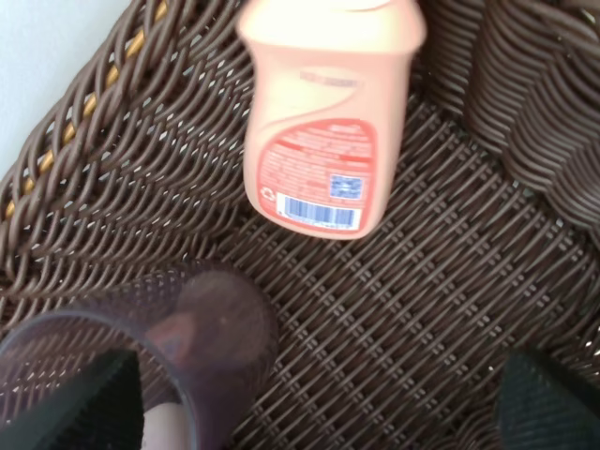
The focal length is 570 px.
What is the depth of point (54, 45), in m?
0.270
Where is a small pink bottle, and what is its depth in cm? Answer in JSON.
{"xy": [332, 58], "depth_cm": 15.7}
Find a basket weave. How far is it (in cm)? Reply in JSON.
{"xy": [403, 319], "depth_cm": 23.7}
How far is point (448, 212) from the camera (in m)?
0.228
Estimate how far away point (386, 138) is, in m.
0.176
